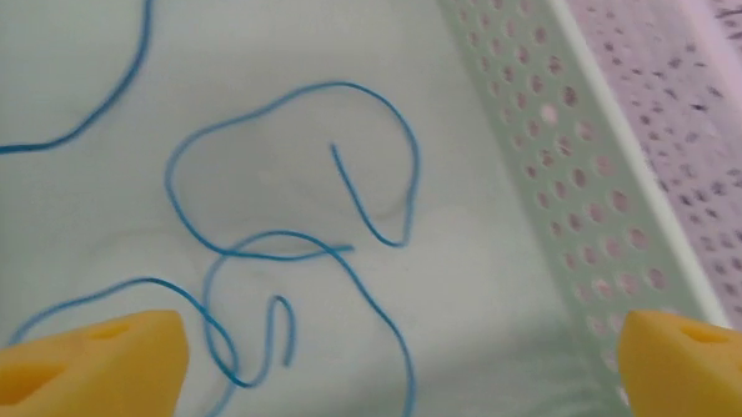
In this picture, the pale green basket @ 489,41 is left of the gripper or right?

right

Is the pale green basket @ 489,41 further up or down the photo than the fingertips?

up

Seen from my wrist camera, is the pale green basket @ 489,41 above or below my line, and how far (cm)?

up 1.8 centimetres

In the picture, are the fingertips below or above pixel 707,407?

above

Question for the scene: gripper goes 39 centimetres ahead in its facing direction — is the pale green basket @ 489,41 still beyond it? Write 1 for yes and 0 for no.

0

